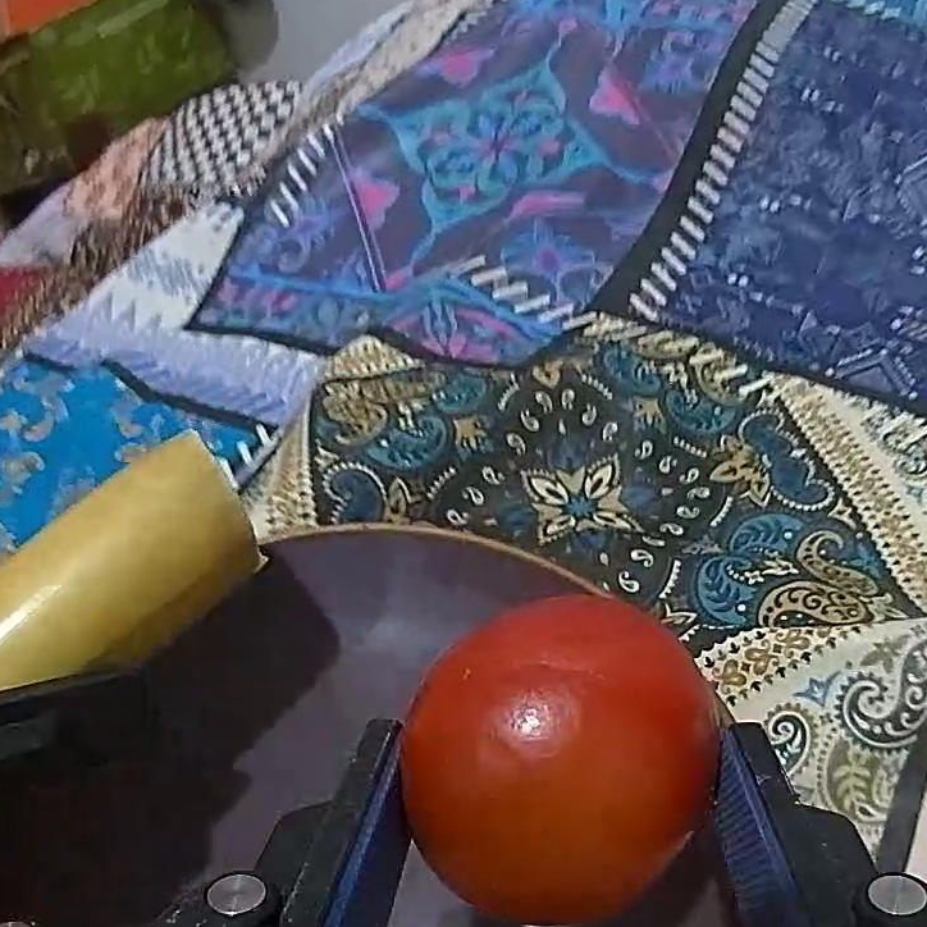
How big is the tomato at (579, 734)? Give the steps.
Real size ≈ 4.7 cm
Edges: (439, 875), (675, 640)
Size in the image = √((675 - 439)² + (875 - 640)²) = 333 px
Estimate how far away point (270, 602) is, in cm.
19.5
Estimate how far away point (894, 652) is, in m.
0.166
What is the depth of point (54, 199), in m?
0.820
